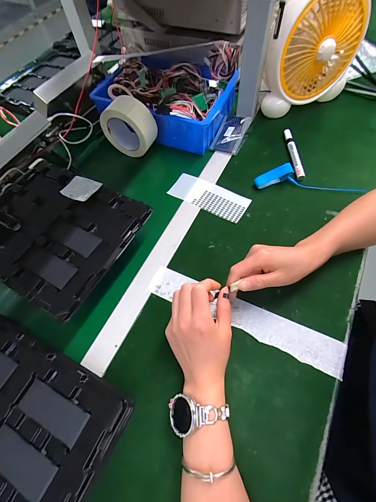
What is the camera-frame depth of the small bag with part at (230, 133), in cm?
57.7
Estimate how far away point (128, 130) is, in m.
0.52
